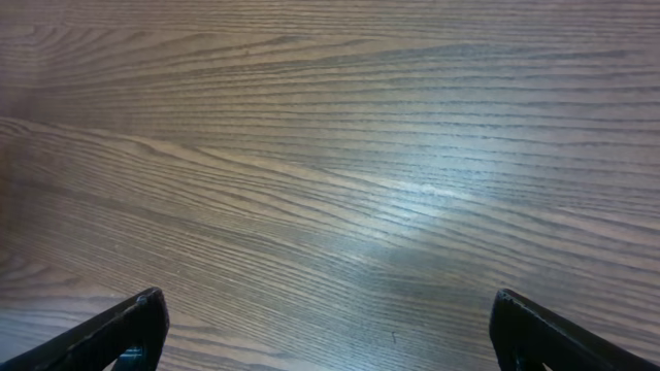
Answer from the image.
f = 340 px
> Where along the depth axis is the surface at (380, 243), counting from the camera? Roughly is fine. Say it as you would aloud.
Eleven inches.
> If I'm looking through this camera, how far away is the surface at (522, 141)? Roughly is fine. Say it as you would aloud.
Ten inches.
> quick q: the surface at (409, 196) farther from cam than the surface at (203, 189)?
No.
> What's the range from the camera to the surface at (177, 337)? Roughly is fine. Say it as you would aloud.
Thirteen inches.
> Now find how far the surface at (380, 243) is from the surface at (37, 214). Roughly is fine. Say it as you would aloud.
Sixteen inches.
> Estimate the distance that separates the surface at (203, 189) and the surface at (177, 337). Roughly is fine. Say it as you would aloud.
Six inches.
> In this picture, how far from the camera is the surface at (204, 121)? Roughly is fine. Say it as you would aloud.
Thirteen inches.
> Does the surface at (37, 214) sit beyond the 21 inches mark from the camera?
No.
